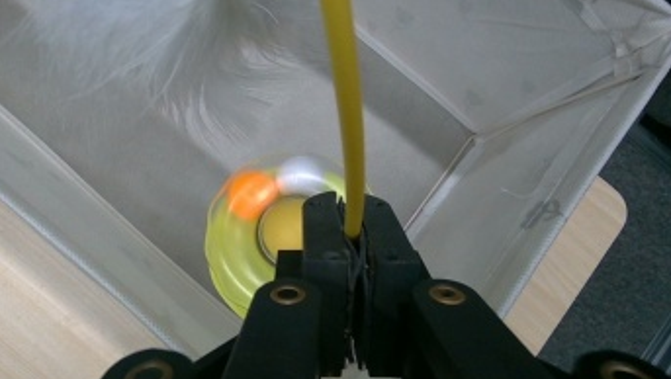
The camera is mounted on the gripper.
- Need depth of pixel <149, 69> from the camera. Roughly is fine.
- around 372 mm
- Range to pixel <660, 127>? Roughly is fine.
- around 1156 mm
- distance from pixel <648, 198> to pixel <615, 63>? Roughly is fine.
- around 1104 mm
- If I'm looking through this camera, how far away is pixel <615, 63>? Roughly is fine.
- around 256 mm
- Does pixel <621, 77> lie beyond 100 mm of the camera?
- yes
